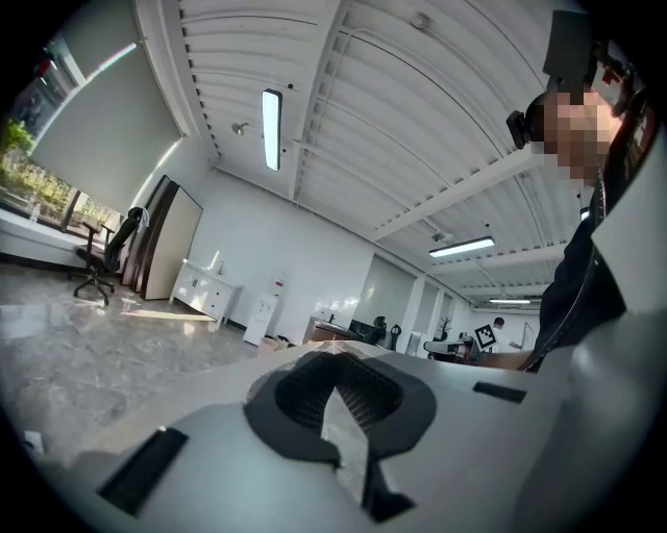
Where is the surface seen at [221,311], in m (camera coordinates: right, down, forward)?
(-1.814, 0.740, 2.191)

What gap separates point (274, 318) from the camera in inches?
112.42

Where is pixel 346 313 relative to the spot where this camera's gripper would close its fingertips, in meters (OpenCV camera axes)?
(0.280, 0.974, 3.188)

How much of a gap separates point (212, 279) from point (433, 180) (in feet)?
11.57

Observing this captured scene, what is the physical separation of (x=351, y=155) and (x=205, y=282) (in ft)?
9.55

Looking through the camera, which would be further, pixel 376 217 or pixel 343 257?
pixel 343 257

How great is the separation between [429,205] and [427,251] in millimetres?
1662

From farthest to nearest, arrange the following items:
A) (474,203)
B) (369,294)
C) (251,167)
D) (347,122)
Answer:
1. (369,294)
2. (251,167)
3. (474,203)
4. (347,122)

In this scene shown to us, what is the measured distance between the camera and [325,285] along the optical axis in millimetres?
3229

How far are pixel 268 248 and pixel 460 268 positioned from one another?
421.2 centimetres

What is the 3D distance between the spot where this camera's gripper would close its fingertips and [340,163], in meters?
2.34

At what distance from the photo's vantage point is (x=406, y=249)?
3.60m

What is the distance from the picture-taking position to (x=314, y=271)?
10.472ft

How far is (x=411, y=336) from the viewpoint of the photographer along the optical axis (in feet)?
12.46

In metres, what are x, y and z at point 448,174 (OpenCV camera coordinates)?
(1.367, -1.094, 1.456)

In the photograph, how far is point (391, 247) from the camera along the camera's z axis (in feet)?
11.82

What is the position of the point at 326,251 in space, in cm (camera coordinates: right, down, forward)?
(-13.7, -32.0, 331.9)

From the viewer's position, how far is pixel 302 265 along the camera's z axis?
313.1cm

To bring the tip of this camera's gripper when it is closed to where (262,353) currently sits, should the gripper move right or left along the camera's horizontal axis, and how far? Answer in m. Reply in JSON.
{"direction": "left", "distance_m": 1.024}

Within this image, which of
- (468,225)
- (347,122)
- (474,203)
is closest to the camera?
(347,122)

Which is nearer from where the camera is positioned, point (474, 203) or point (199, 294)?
point (474, 203)

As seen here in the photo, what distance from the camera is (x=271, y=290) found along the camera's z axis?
8.339 ft

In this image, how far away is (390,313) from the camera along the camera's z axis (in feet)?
12.42

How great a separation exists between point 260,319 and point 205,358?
3.603 ft

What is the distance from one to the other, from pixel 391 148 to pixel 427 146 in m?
0.41

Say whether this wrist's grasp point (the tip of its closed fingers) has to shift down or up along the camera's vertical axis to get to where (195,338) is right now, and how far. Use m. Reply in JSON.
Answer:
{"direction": "down", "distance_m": 0.887}

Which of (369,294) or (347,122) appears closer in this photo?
(347,122)
